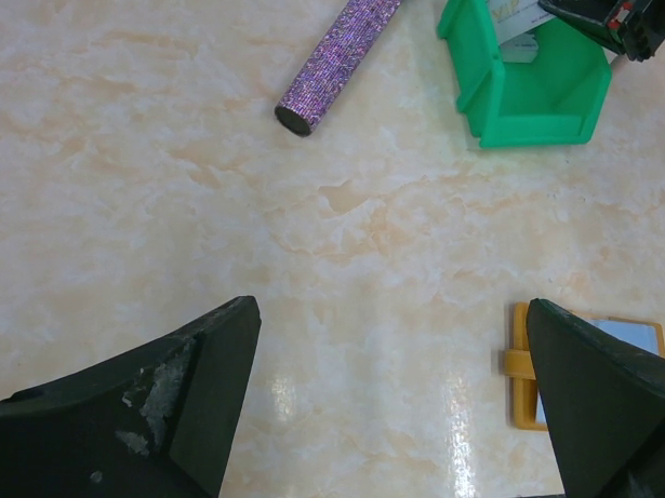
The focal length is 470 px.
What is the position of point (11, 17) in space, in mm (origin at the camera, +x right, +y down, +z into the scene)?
(-259, -188, 412)

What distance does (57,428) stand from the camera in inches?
2.60

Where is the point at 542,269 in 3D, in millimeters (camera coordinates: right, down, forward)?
(193, 19, 410)

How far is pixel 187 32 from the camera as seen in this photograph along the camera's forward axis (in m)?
0.432

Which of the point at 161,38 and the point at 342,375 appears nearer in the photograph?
the point at 342,375

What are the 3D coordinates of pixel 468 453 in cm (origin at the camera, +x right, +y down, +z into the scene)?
(10.6, 15.9, 35.1)

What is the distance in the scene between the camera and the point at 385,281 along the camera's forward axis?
1.264 ft

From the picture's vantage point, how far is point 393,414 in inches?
13.91

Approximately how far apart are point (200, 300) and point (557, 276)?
0.309 metres

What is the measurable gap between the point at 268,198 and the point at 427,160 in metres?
0.150

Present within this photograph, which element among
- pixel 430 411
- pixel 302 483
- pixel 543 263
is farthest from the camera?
pixel 543 263

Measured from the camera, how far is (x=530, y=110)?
1.516 ft

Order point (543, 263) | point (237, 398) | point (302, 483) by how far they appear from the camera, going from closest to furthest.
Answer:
point (237, 398) → point (302, 483) → point (543, 263)

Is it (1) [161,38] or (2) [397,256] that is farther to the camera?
(1) [161,38]

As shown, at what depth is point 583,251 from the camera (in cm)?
42.2

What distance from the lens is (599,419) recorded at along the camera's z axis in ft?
0.295

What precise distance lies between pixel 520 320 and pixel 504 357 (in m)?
0.035

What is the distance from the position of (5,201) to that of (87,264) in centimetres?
7.4

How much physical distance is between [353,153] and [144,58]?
0.636 ft

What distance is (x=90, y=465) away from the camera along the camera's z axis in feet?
0.238

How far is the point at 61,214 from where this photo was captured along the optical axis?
0.367 metres

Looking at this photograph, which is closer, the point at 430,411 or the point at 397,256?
the point at 430,411

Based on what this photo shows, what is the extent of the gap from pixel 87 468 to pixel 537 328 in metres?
0.112
